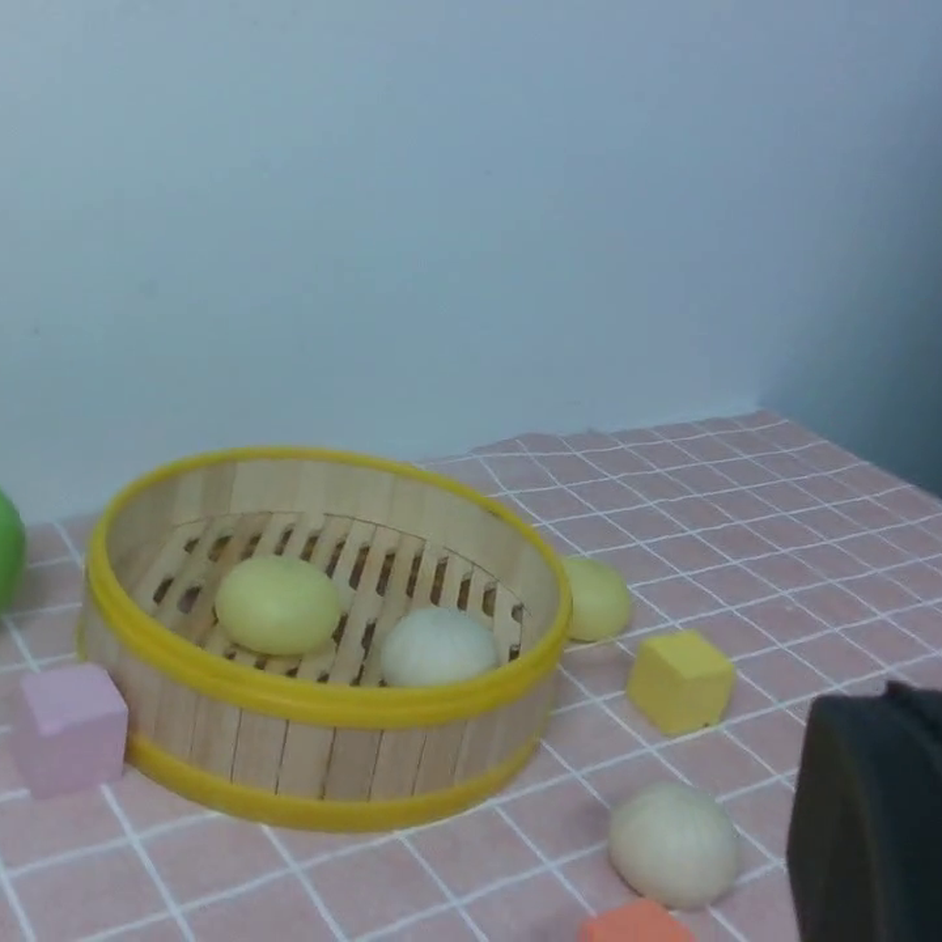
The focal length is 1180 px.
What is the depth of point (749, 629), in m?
0.675
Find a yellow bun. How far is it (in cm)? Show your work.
Location: (275, 599)
Opposite edges: (215, 606), (339, 606)
Size in the image = 339 - 215 = 124 px
Real size ≈ 5.5 cm
Distance = focal length · real size / size in the image = 1180 · 5.5 / 124 = 52.3 cm
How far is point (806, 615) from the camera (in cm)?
70.5
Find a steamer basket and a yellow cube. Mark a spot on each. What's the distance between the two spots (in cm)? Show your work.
Steamer basket: at (304, 747), depth ≈ 44.5 cm
Yellow cube: at (682, 678), depth ≈ 55.9 cm
Offset in the image plane ≈ 16.7 cm
Depth offset = 55.9 - 44.5 = 11.4 cm
Total distance = √(offset in the image plane² + depth offset²) = √(16.7² + 11.4²) = 20.2 cm
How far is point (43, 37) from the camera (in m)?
0.503
